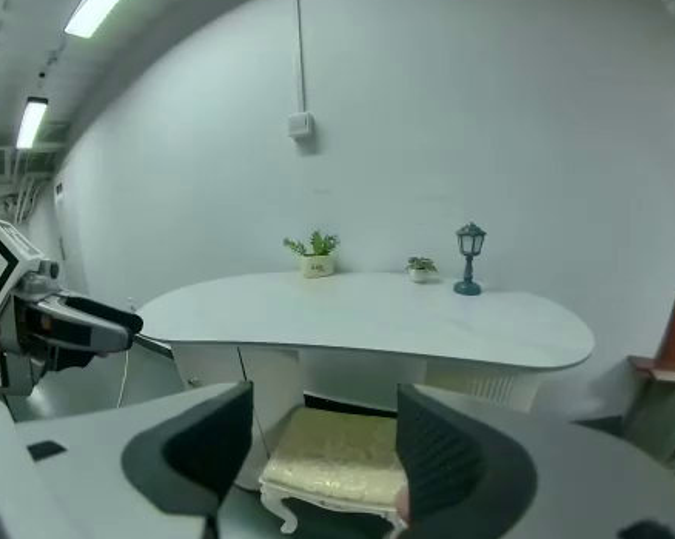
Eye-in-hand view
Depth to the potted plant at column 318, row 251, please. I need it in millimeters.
870
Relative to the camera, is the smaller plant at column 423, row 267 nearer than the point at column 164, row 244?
yes
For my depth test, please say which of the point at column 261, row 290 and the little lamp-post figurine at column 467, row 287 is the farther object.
point at column 261, row 290
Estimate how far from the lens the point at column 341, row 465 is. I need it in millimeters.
463
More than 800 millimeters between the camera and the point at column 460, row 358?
no
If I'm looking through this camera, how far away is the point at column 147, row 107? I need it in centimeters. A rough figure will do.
111
